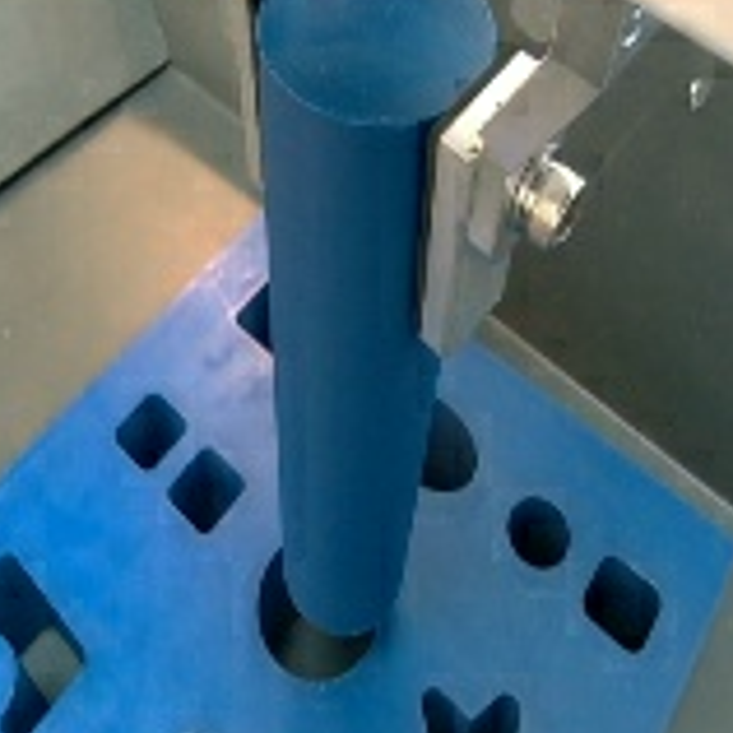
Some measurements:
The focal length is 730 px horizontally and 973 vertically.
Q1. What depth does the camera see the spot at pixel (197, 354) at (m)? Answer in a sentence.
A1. The distance from the camera to the spot at pixel (197, 354) is 0.306 metres.

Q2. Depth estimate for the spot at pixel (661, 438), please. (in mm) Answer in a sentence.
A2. The estimated depth of the spot at pixel (661, 438) from the camera is 345 millimetres.

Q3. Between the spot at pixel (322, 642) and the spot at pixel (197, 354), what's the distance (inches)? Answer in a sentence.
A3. Measured in 3D, the distance from the spot at pixel (322, 642) to the spot at pixel (197, 354) is 4.1 inches.

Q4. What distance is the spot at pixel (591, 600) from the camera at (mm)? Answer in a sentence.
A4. The camera is separated from the spot at pixel (591, 600) by 278 millimetres.

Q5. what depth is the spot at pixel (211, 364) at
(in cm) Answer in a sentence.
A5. In camera coordinates, the spot at pixel (211, 364) has a depth of 30.3 centimetres.

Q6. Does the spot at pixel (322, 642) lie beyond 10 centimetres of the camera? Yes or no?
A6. Yes.

